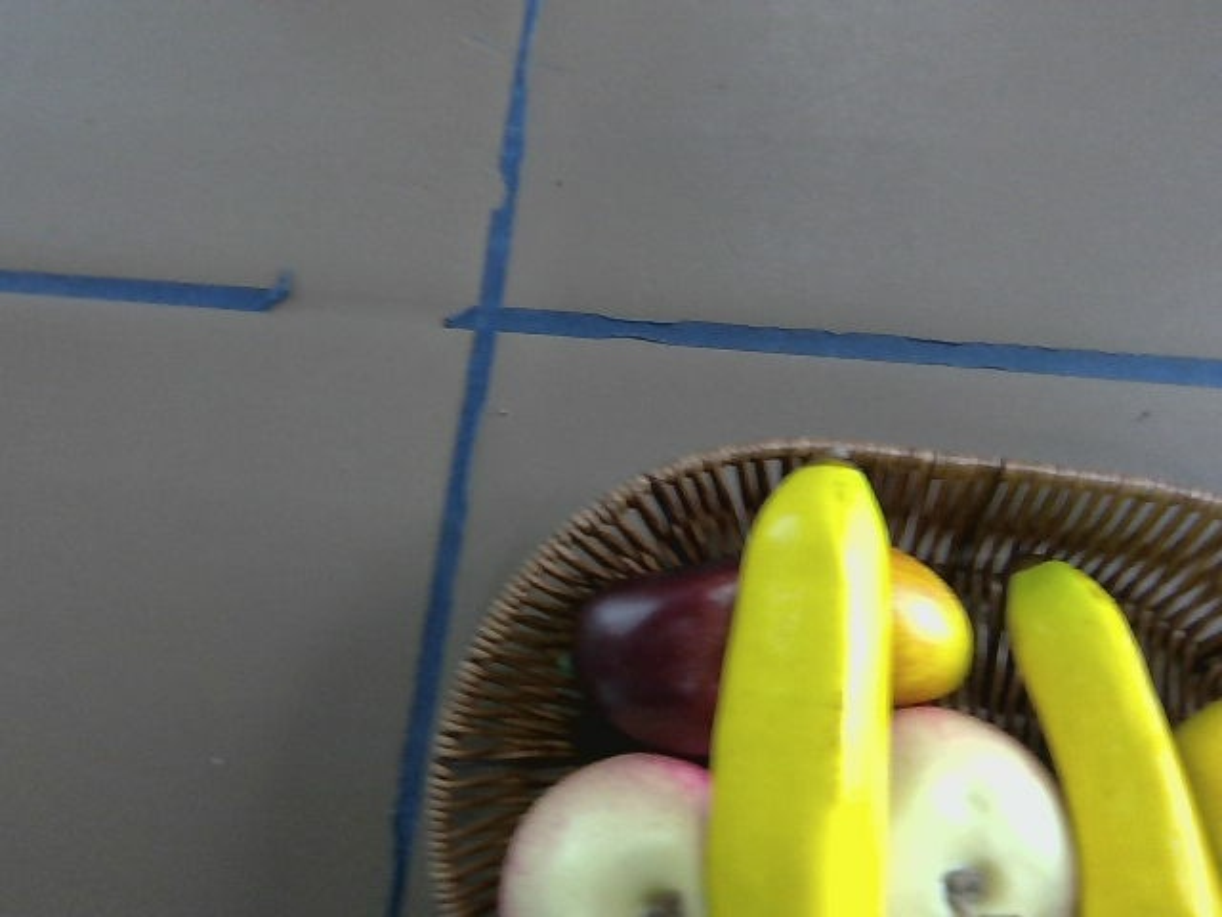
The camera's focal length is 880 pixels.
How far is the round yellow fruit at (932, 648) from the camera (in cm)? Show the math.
Real size ≈ 3.9 cm
Edge pixels: (931, 567), (934, 699)
Size in the image = √((934 − 931)² + (699 − 567)²) = 132 px
Distance from the camera = focal length × real size / size in the image = 880 × 3.9 / 132 = 26.0 cm
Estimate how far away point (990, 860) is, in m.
0.23
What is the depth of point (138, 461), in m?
0.36
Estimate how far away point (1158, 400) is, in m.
0.31
